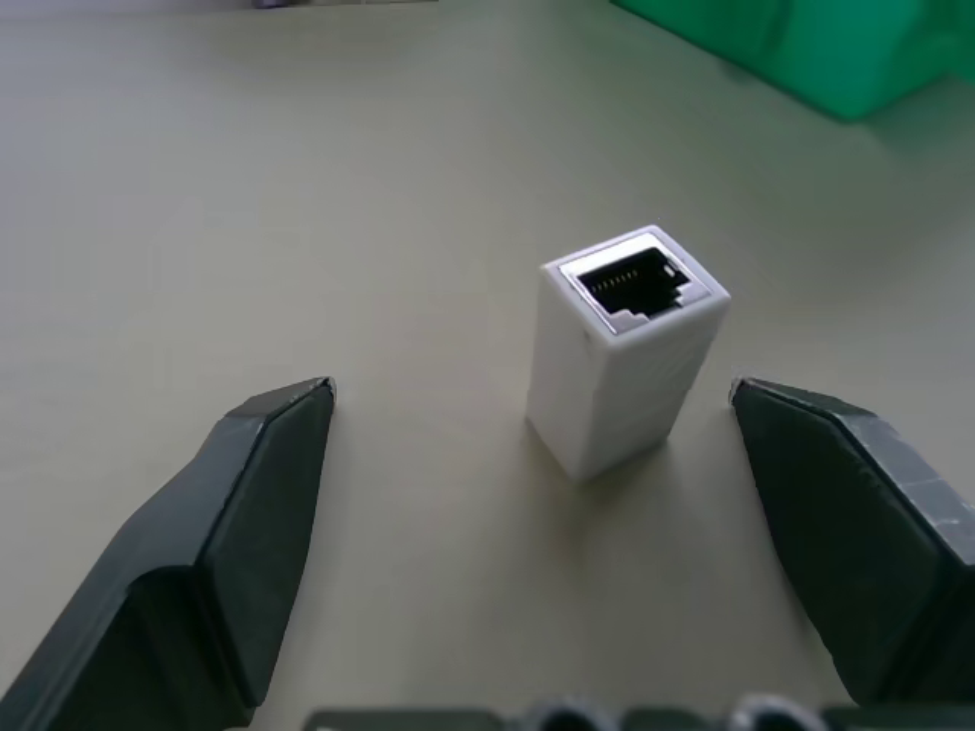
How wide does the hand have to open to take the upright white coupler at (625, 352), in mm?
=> 34 mm
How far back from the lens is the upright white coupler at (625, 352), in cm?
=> 7.6 cm
